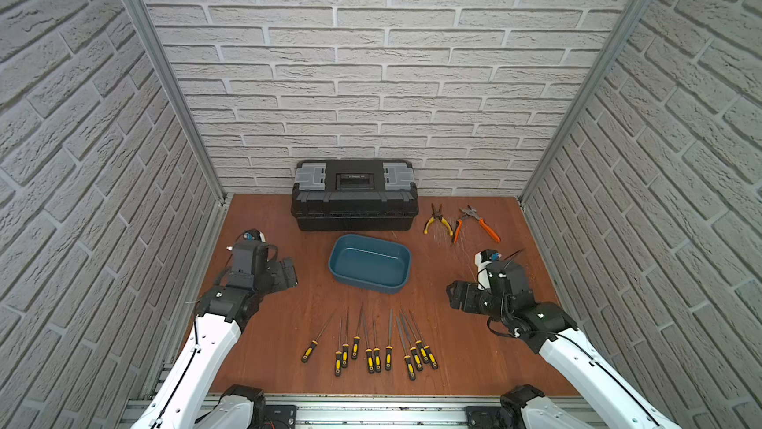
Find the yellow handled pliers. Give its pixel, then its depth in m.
(434, 216), 1.161 m
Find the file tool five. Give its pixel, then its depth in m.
(370, 358), 0.842 m
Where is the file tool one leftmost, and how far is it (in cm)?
(306, 357), 84.5 cm
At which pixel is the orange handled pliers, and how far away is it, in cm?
(468, 211), 118.0 cm
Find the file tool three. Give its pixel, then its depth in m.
(345, 346), 0.869 m
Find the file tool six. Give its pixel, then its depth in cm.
(376, 367), 82.3 cm
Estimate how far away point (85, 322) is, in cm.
64.8
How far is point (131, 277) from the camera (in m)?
0.773
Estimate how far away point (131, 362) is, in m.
0.787
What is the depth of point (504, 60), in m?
0.880
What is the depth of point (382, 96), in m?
0.962
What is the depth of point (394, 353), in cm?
86.6
